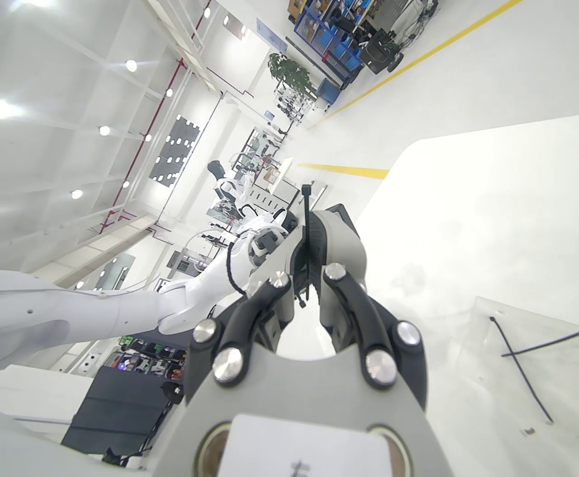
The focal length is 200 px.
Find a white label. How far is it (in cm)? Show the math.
Position in the image: (262, 446)
Edges: (226, 445), (387, 445)
Span in pixels = 387 - 226 = 161 px
Real span: about 3.5 cm
Depth = focal length * real span / span in pixels = 200 * 3.5 / 161 = 4.3 cm
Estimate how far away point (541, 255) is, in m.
0.250
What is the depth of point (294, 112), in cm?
572.5
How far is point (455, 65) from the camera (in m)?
1.737
